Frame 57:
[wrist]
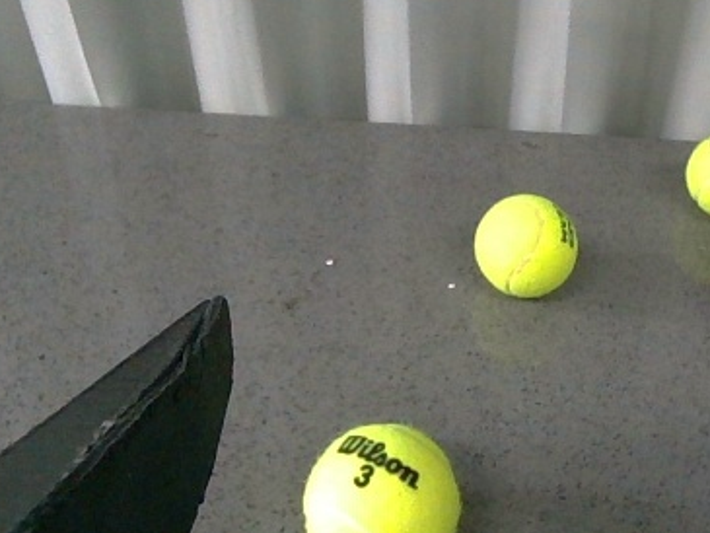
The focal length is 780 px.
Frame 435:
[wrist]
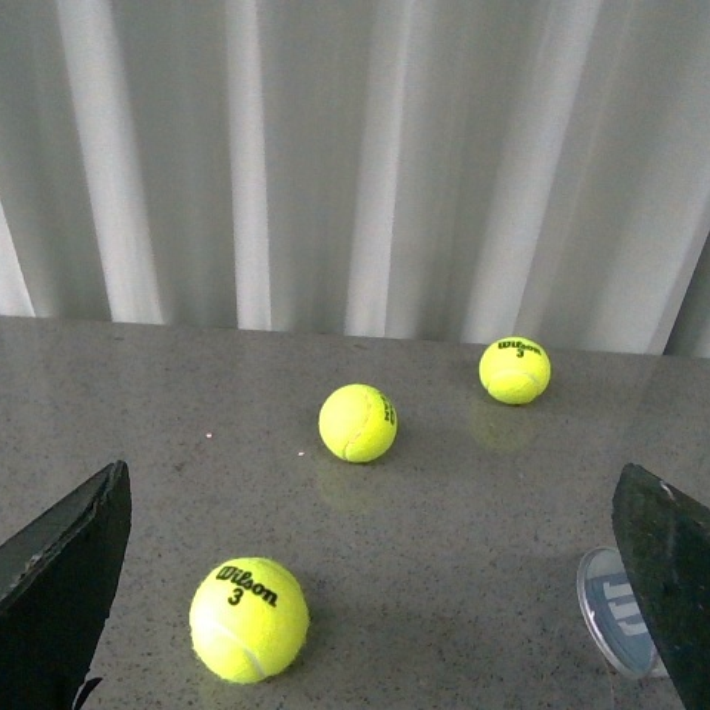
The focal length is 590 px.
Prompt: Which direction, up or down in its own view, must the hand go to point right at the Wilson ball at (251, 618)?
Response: Down

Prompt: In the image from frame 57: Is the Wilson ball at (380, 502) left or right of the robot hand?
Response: Left

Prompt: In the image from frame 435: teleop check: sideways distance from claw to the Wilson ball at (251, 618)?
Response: 0.042 m to the left

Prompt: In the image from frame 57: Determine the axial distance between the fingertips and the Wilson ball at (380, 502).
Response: 0.129 m

